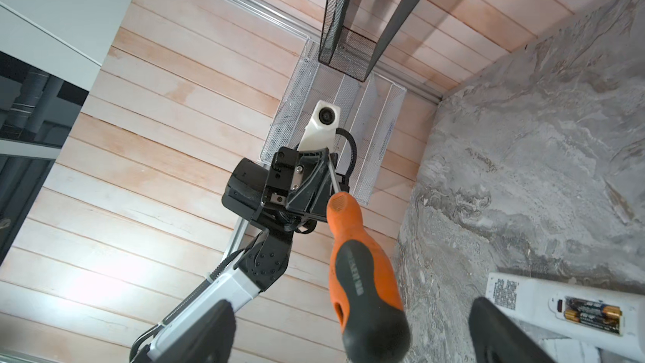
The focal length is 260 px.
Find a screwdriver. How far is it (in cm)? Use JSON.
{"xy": [363, 286], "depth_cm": 10.6}
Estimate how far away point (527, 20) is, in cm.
50.0
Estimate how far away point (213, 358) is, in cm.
7.9
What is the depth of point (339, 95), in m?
0.688
